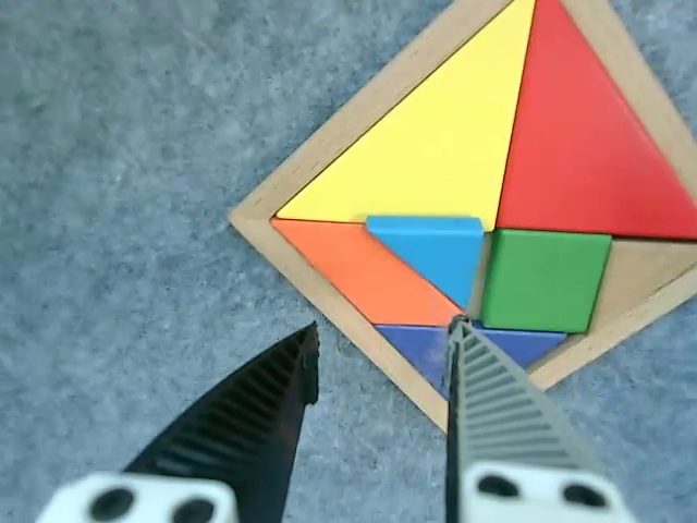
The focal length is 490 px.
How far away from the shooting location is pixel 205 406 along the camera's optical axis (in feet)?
0.311

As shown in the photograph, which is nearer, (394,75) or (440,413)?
(394,75)

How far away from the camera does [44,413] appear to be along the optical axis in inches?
7.81

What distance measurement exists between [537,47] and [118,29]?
0.121m

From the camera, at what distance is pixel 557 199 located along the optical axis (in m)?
0.151

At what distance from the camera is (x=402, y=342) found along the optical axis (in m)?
0.172

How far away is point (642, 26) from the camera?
0.140m

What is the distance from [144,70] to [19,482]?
185 millimetres

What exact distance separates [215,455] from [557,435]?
59 mm

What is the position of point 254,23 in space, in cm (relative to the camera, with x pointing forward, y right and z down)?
(14.4, -2.7, -7.0)

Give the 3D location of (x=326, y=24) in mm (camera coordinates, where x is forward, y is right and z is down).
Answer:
(143, -6, -69)

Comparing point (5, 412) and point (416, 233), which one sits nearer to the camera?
point (416, 233)

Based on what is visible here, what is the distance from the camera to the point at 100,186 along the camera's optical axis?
163 millimetres

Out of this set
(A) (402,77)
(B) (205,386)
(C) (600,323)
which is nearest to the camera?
(A) (402,77)

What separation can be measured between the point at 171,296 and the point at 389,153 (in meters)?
0.093

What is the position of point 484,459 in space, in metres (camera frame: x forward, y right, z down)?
(0.081, 0.022, 0.032)

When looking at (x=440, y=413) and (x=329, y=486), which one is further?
(x=329, y=486)

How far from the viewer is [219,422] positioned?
9.2cm

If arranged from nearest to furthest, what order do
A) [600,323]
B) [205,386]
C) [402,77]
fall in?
[402,77] < [600,323] < [205,386]

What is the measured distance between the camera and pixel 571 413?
7.47 inches

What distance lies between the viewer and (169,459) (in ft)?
0.270

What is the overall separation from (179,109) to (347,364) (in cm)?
10.6

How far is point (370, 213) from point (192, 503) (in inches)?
4.04
